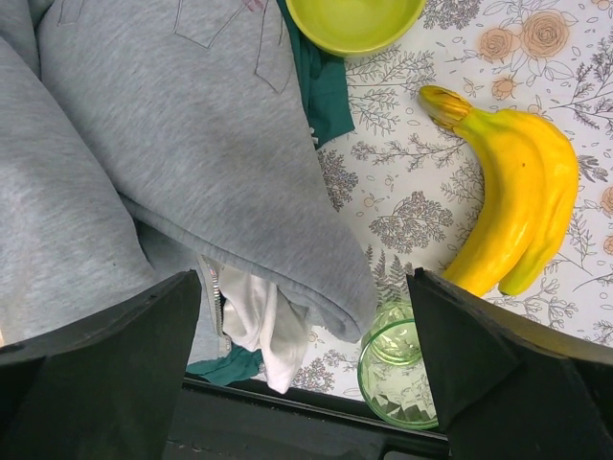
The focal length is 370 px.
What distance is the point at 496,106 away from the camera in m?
0.332

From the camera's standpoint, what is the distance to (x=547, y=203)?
0.284 metres

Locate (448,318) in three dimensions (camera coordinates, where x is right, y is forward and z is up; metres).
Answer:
(0.039, 0.103, -0.023)

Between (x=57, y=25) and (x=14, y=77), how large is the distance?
78 mm

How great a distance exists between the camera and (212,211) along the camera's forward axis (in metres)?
0.221

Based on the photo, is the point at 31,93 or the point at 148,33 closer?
the point at 31,93

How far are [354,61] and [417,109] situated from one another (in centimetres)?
7.2

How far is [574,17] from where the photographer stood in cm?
32.0

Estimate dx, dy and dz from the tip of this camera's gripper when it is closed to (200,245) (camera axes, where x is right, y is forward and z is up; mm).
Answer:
(-63, 76, 11)

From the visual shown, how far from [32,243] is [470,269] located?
28.3 cm

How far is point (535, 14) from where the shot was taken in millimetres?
323

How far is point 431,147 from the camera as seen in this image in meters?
0.341

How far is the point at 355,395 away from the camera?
1.214 feet

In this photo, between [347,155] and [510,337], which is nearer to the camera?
[510,337]

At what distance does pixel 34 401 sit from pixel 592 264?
40.9cm

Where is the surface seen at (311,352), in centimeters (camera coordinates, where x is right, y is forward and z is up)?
(0.4, 36.9, -11.6)

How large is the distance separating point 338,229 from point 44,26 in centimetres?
25.0

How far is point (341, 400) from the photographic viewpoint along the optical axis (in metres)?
0.376

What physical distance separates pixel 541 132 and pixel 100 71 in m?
0.318

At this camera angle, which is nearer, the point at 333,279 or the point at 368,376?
the point at 333,279

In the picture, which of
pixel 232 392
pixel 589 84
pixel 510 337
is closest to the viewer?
pixel 510 337

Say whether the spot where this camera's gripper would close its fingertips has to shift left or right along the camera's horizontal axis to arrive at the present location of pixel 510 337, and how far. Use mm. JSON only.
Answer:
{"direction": "right", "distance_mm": 43}

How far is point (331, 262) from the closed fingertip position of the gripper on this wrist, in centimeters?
9.5

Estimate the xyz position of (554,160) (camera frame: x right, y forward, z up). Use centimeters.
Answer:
(18.8, 28.2, 5.7)

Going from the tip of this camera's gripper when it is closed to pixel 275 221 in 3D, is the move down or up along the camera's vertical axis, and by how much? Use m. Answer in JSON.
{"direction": "up", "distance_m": 0.026}

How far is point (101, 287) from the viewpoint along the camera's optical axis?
188 millimetres

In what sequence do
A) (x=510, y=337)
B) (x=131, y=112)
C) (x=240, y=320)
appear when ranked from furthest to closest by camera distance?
(x=240, y=320)
(x=131, y=112)
(x=510, y=337)
